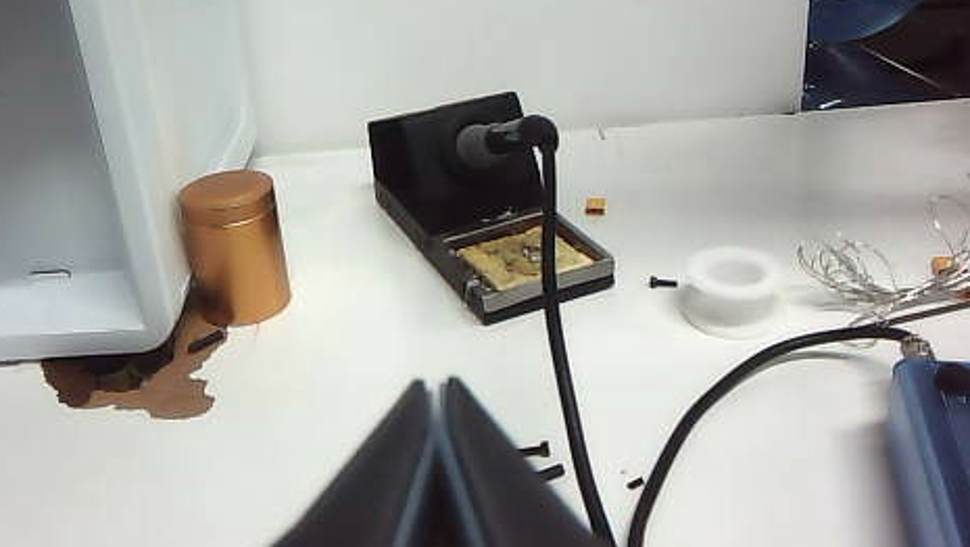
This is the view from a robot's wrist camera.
Width of the tape roll please. I need it in cm. Reply in plain English.
Answer:
I'd estimate 4.2 cm.
